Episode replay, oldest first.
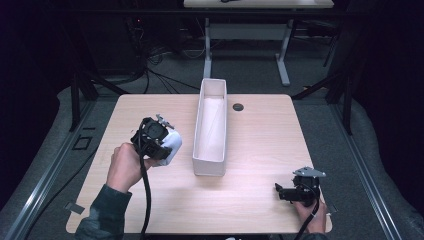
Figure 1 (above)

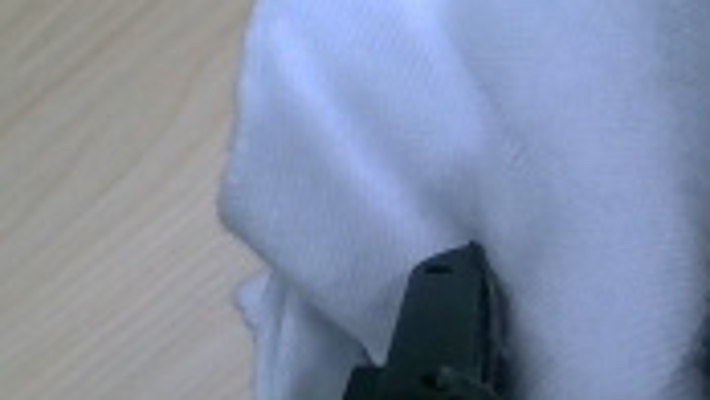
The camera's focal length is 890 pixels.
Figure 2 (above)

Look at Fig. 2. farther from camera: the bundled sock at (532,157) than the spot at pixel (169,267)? no
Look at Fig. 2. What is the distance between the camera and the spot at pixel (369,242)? ~12.6 centimeters
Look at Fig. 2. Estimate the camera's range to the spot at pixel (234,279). ~32.6 centimeters
